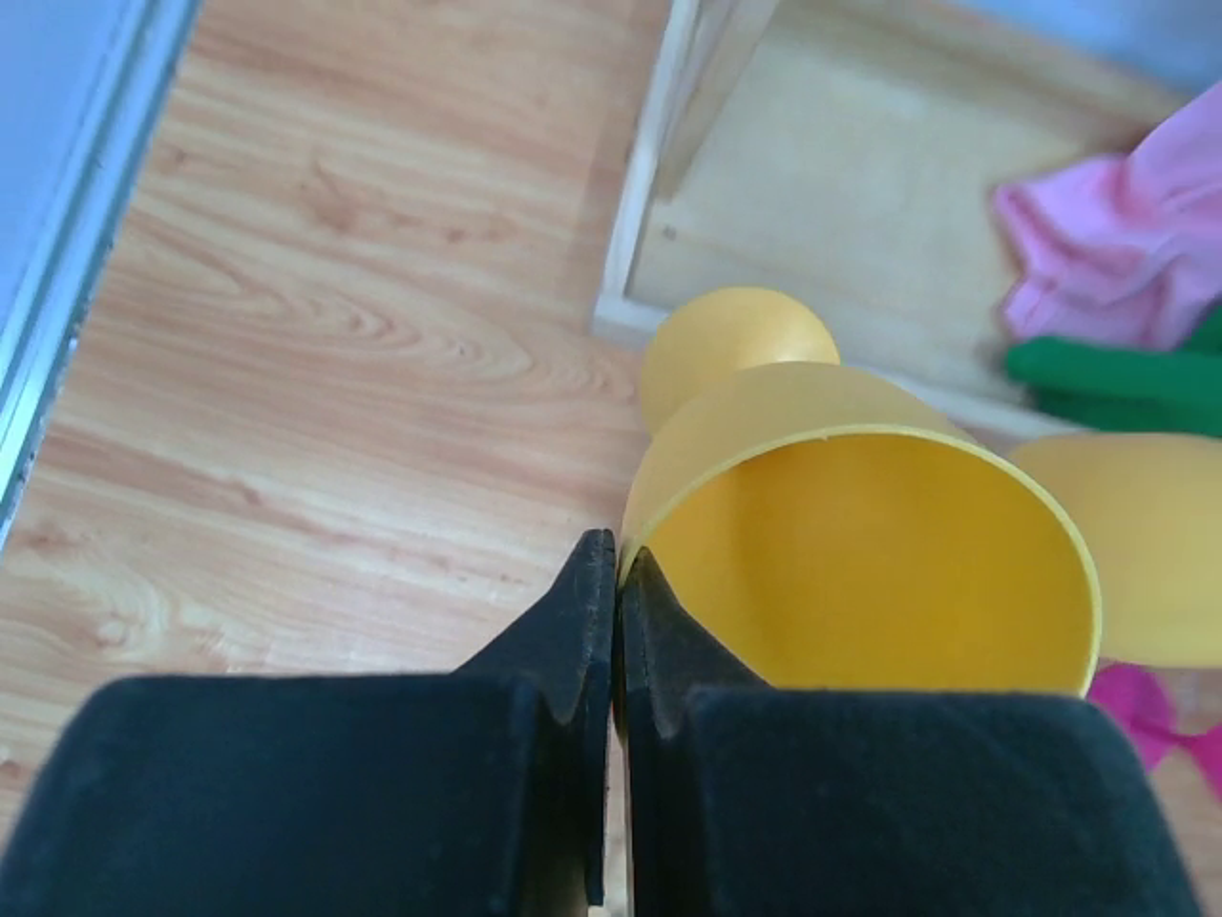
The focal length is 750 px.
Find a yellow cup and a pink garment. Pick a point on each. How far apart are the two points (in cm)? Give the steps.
Yellow cup: at (846, 539), depth ≈ 18.4 cm
Pink garment: at (1114, 234), depth ≈ 45.6 cm
Difference across the image ≈ 29.6 cm
Depth difference = 45.6 - 18.4 = 27.2 cm
Distance = √(difference across the image² + depth difference²) = √(29.6² + 27.2²) = 40.2 cm
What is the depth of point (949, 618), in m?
0.157
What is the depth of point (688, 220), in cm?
46.0
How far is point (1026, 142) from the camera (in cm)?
49.6
